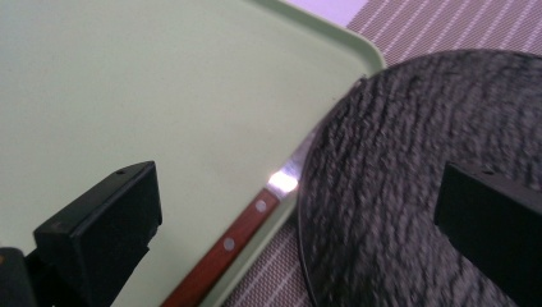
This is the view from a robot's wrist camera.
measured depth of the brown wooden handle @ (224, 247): 0.152 m
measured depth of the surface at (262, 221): 0.157 m
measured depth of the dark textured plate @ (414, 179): 0.155 m
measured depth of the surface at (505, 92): 0.165 m
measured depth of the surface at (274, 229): 0.155 m
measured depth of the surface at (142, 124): 0.202 m
